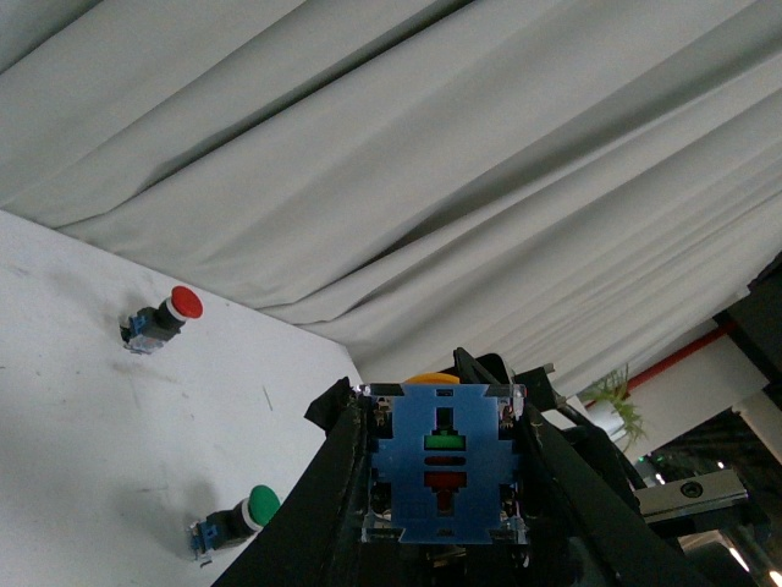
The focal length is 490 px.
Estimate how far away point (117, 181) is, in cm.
44.5
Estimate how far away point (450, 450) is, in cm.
9.1
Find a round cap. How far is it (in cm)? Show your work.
Position in the image: (186, 302)
Endpoints: (172, 289), (199, 316)
Apparent span = sqrt((199 - 172)**2 + (316 - 289)**2) = 38 px
Real span ~ 3.7 cm
Distance from the camera = focal length * real span / apparent span = 490 * 3.7 / 38 = 47.7 cm
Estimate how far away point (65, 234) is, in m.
0.493
